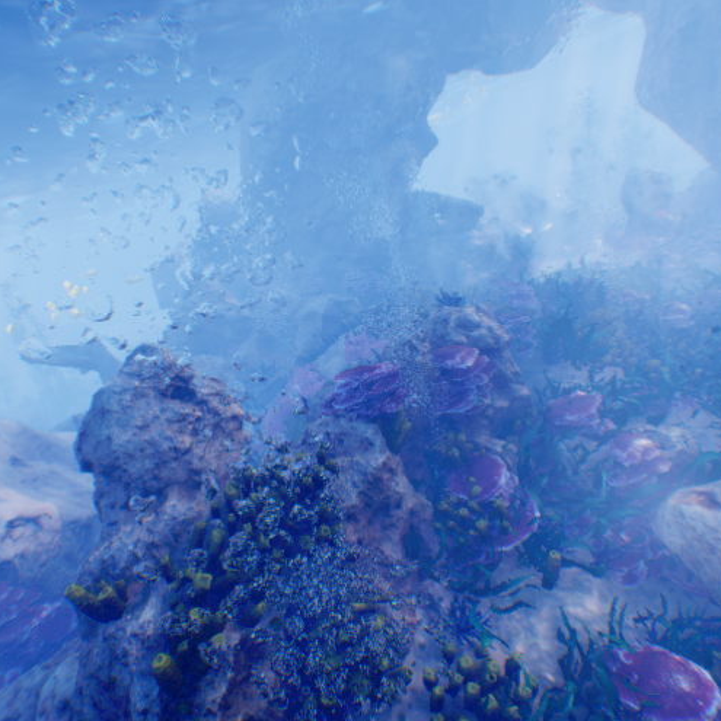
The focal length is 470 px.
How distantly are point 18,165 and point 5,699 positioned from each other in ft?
83.8

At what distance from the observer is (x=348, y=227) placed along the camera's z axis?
21.6 meters

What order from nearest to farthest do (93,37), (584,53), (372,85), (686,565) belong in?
(686,565)
(93,37)
(372,85)
(584,53)

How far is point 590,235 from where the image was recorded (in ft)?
94.7

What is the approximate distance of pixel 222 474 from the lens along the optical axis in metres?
6.50

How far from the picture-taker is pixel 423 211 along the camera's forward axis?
21474 millimetres

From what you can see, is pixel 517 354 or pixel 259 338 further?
pixel 259 338

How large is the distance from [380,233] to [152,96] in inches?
454

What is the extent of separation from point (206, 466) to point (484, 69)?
2189 cm

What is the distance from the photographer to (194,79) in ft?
60.9

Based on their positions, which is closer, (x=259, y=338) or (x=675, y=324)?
(x=675, y=324)

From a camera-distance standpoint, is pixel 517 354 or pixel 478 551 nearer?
pixel 478 551

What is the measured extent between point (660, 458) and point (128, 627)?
8.07 m

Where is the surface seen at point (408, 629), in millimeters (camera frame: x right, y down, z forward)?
(583, 3300, 6078)

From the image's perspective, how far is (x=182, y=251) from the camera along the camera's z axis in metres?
27.2

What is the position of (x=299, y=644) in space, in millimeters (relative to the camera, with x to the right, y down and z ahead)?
(-760, 3444, 5981)

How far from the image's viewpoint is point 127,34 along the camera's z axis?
1326 cm

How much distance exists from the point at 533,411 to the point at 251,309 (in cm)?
1502

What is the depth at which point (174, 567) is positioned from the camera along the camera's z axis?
210 inches

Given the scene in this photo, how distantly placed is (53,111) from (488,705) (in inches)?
884

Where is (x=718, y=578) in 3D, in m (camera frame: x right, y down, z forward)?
(4.38, 2.64, 6.09)

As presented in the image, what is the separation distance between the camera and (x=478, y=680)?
214 inches

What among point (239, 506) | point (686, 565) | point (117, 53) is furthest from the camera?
point (117, 53)
